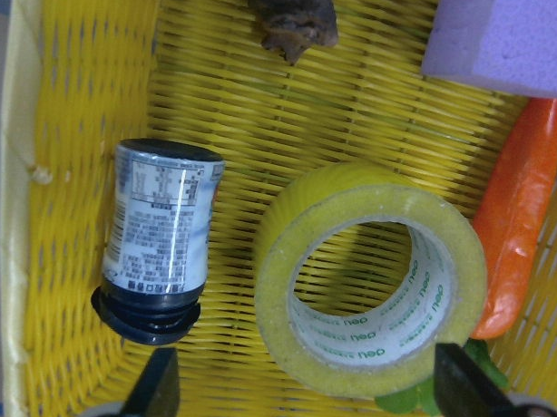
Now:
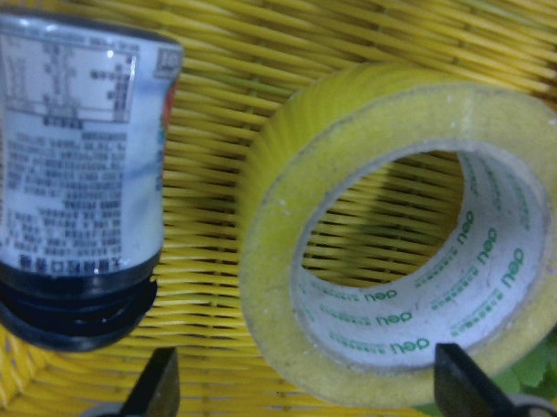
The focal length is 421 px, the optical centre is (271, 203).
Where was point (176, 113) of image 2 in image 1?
[217, 194]
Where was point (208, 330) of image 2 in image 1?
[230, 347]
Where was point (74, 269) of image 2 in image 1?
[159, 290]
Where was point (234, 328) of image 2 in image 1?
[248, 346]
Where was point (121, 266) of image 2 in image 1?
[184, 290]
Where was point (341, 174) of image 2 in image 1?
[316, 235]
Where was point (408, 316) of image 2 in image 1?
[373, 335]
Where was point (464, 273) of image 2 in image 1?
[412, 304]
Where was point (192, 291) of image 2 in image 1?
[221, 316]
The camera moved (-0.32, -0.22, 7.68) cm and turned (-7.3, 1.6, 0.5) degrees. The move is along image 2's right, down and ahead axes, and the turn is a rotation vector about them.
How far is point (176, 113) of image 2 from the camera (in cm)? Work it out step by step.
Same point in image 1: (217, 194)
Lens distortion: small
With the camera's turn undone = (217, 194) rotated by (7.3, -1.6, -0.5) degrees = (204, 140)
Shift in x = 204 − 176 = 28 px
Pixels from centre = 204 − 271 = -67 px
Depth = (focal length × move right − pixels from centre × move ahead) / shift = (421 × (-0.32) − (-67) × 7.68) / 28 = (-134.72 − (-514.56)) / 28 = 379.84 / 28 = 13.6 cm
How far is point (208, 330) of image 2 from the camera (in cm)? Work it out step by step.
Same point in image 1: (230, 347)
Lens distortion: small
With the camera's turn undone = (230, 347) rotated by (7.3, -1.6, -0.5) degrees = (221, 290)
Shift in y = 290 − 330 = -40 px
Pixels from centre = 290 − 203 = 87 px
Depth = (focal length × move down − pixels from centre × move ahead) / shift = (421 × (-0.22) − 87 × 7.68) / (-40) = (-92.62 − 668.16) / (-40) = -760.78 / (-40) = 19.0 cm
